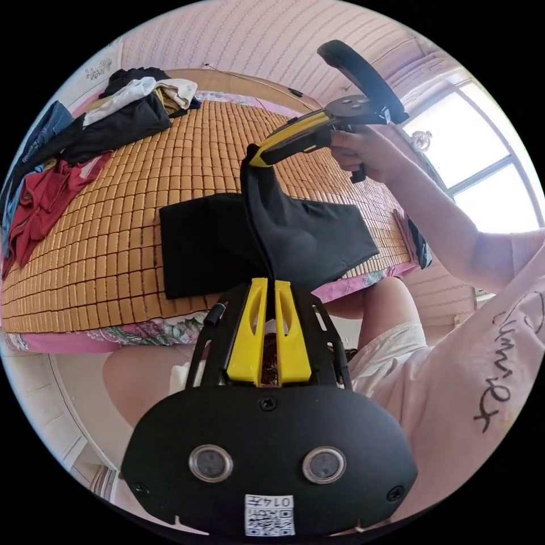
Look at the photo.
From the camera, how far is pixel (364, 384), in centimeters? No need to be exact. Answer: 21 centimeters
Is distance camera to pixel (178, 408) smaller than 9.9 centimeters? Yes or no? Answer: Yes
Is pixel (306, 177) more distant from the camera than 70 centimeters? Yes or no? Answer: No
